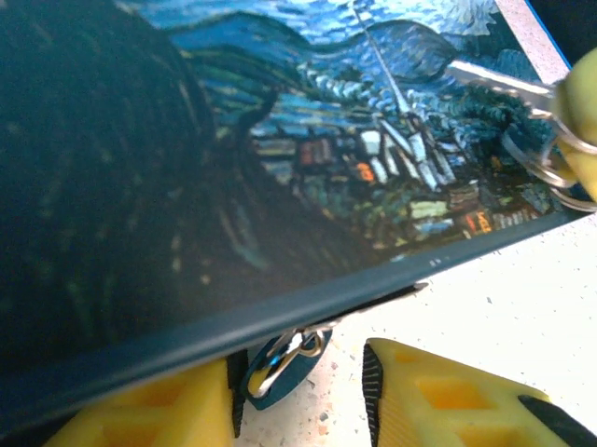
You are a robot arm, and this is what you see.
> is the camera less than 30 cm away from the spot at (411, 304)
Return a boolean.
true
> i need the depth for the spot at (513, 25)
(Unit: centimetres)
~40.3 cm
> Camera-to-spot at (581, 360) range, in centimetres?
~19.5 cm
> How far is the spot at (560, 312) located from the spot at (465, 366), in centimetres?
~17.6 cm
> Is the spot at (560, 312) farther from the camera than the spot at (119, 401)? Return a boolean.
true
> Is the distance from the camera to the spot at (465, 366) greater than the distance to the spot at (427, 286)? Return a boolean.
false
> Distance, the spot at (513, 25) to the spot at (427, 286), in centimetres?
~39.8 cm
